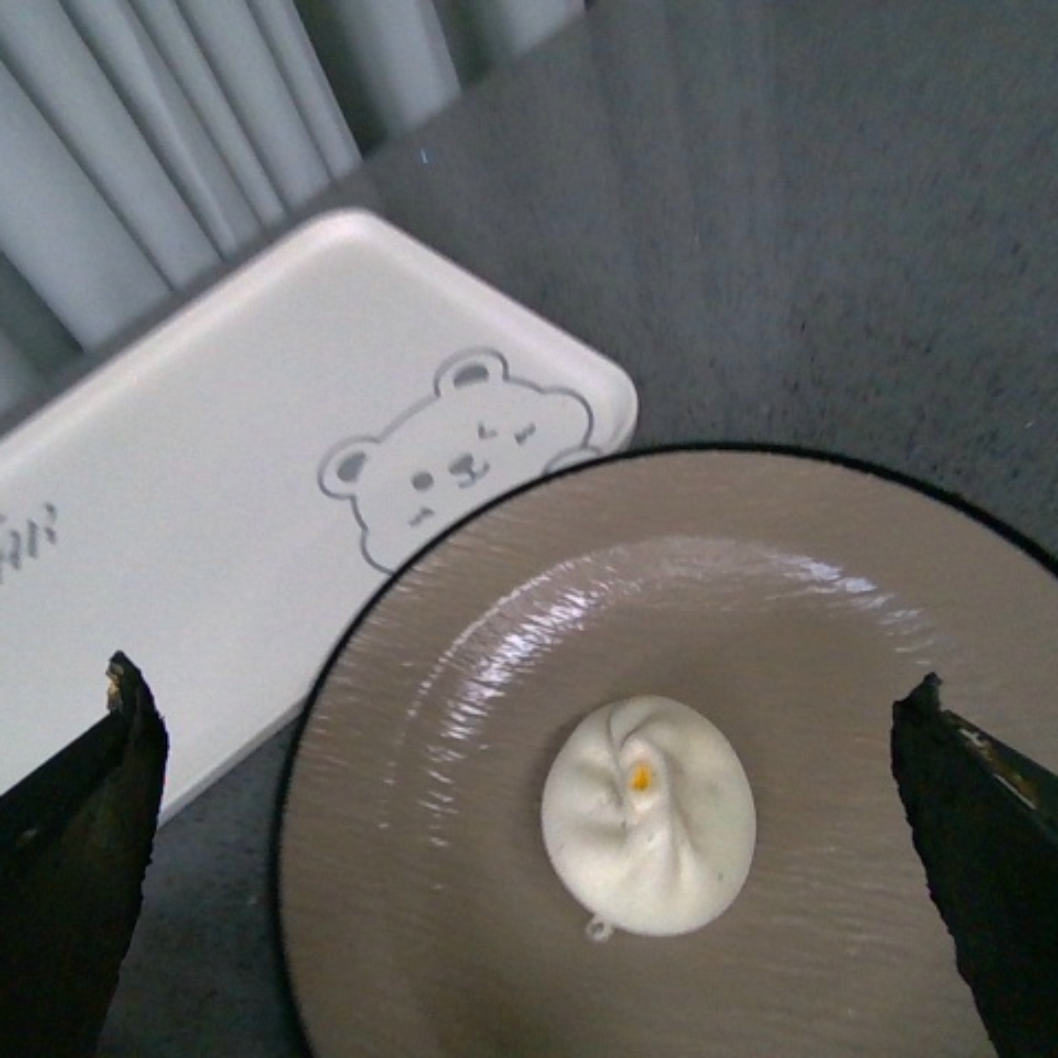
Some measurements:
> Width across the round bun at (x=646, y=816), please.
around 5.3 centimeters
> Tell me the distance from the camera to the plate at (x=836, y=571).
around 24.8 centimeters
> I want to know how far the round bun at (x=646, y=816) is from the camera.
around 20.6 centimeters
